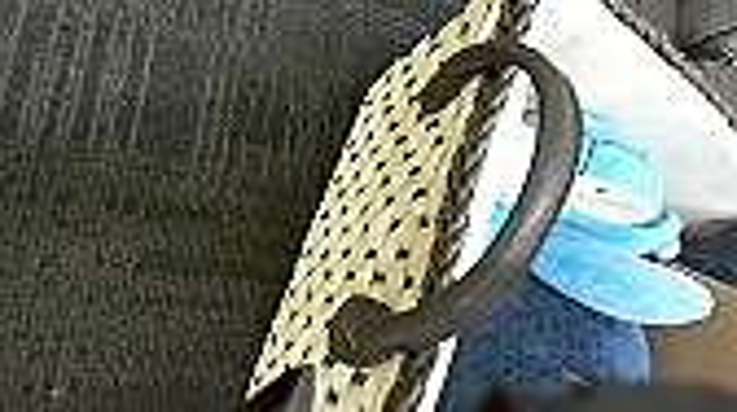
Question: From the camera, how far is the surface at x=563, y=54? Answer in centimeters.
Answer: 24.0 centimeters

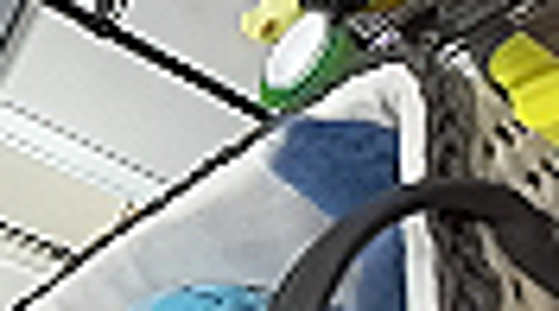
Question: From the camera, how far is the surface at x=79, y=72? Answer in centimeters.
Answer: 149.5 centimeters

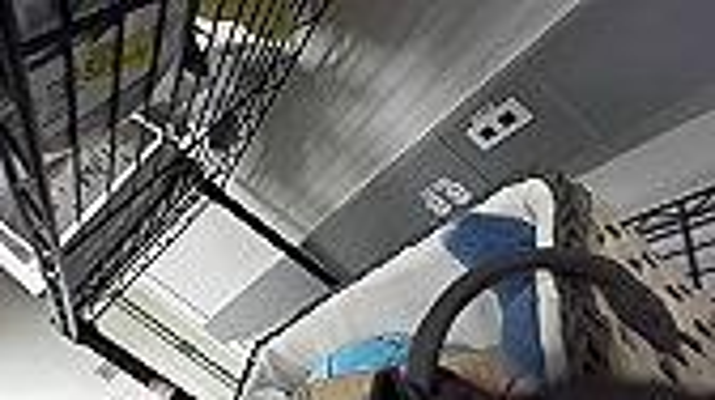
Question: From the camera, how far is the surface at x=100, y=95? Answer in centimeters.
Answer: 21.5 centimeters

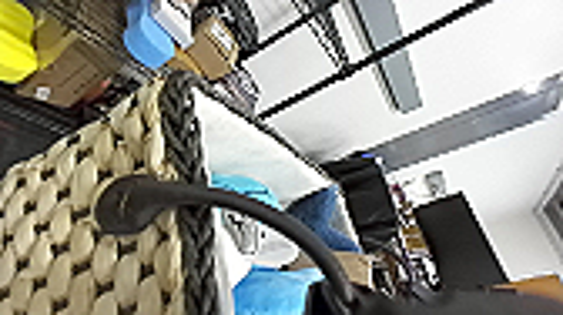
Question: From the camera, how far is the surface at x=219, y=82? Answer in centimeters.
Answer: 94.3 centimeters

